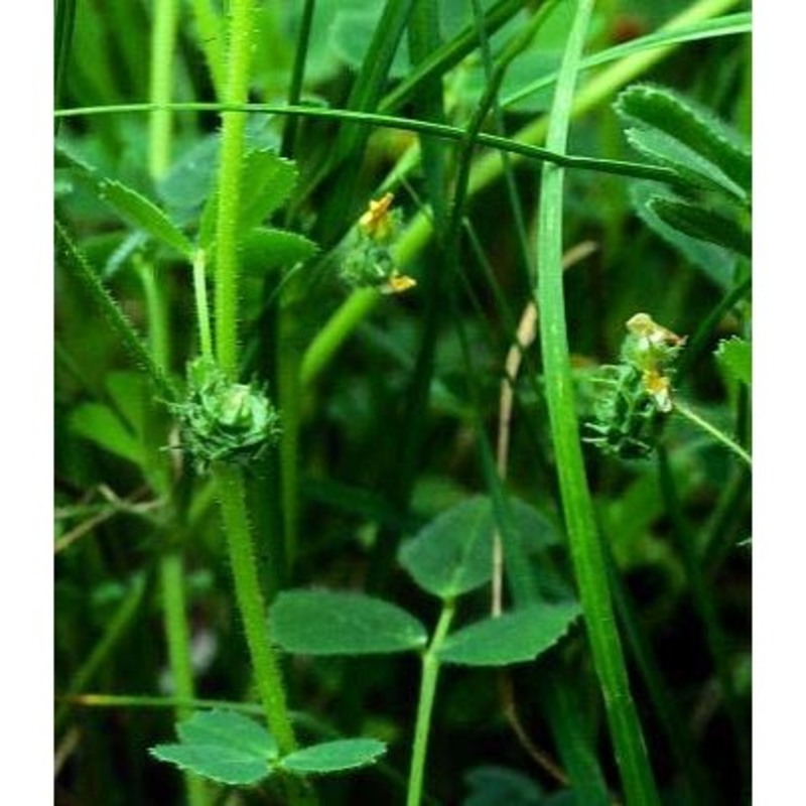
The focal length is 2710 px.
How wide does the green plant stem at pixel 253,603 measure (mm)? Number only. 2
How wide does the spiny green seed pod at pixel 636,390 measure (mm)? Number only. 7
How wide does the green leaflet at pixel 342,625 measure (mm)? Number only. 6
How much distance separates the camera from the green plant stem at pixel 253,603 (mm)? Number only. 253
